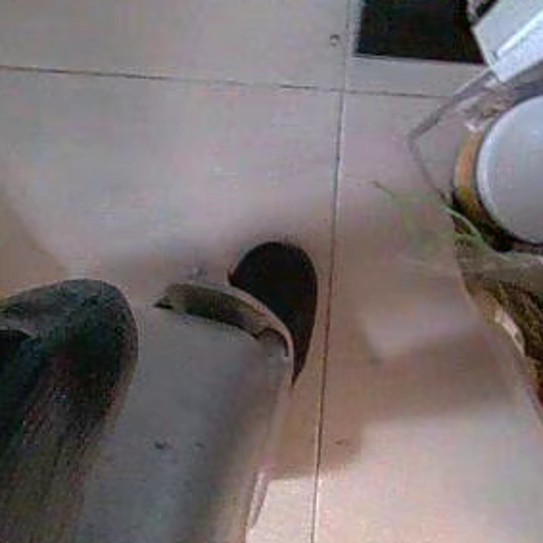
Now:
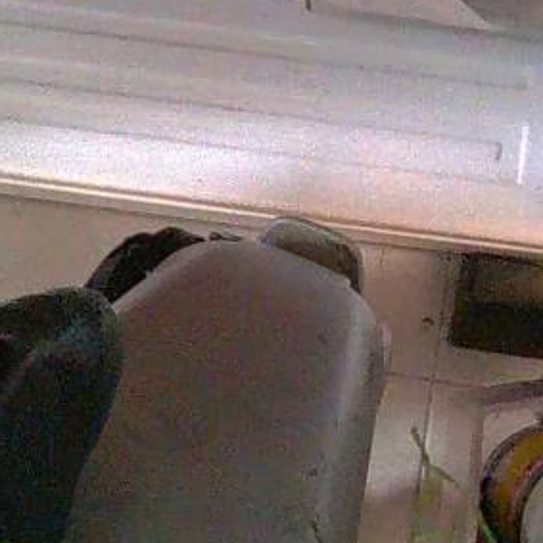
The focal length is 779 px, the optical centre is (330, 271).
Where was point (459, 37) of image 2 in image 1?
out of view
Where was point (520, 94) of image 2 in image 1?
out of view
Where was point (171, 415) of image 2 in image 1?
on the gripper
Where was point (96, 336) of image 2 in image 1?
on the gripper
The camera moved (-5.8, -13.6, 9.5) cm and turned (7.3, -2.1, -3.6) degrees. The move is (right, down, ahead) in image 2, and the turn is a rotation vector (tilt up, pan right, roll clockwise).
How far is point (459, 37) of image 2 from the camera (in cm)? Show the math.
Match in image 1: out of view, so can't triangulate
Estimated depth ~ 44.1 cm
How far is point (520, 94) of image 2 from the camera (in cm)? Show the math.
Match in image 1: out of view, so can't triangulate
Estimated depth ~ 44.2 cm
